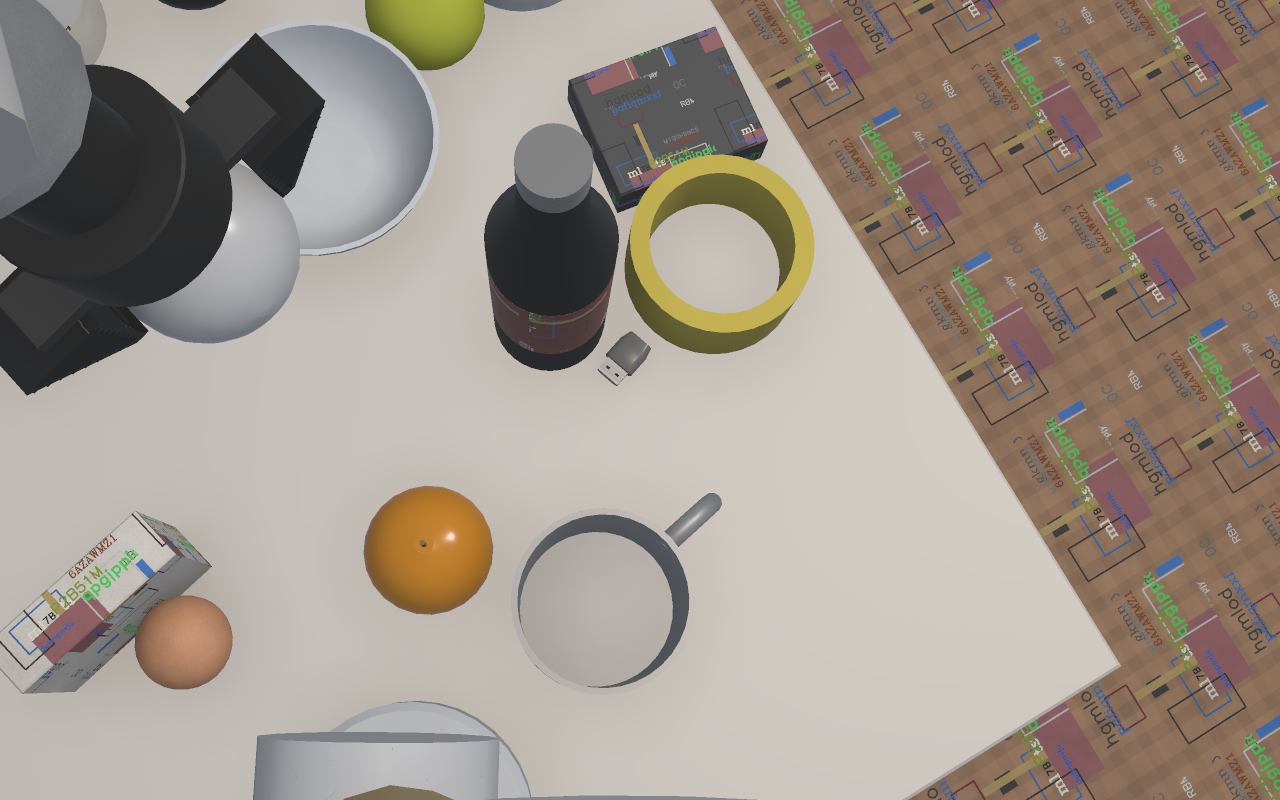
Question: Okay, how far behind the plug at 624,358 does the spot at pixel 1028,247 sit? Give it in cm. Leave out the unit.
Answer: 95.9

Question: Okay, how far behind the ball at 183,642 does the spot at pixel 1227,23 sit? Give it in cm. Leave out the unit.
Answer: 112.0

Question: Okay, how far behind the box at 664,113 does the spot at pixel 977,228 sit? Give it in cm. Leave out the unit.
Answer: 95.1

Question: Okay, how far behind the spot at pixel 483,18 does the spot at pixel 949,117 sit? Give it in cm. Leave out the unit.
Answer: 97.7

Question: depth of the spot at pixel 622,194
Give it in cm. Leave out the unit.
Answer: 73.0

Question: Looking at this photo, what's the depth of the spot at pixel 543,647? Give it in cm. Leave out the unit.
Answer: 70.4

